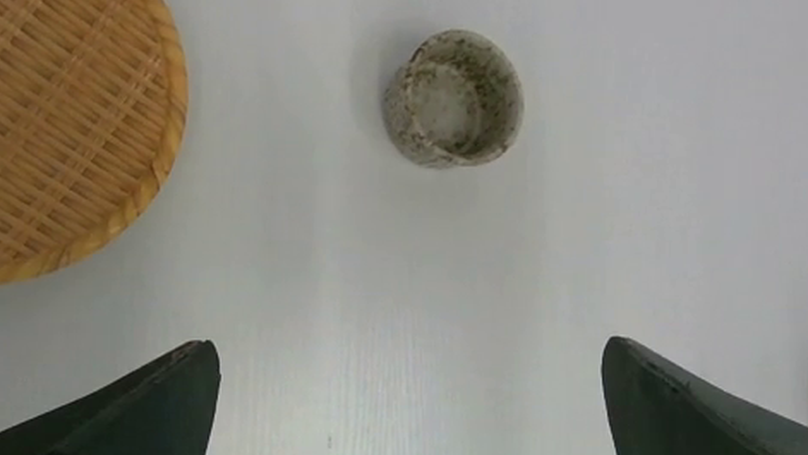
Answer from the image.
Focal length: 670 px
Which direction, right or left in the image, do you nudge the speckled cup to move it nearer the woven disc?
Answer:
left
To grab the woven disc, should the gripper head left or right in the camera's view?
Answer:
left
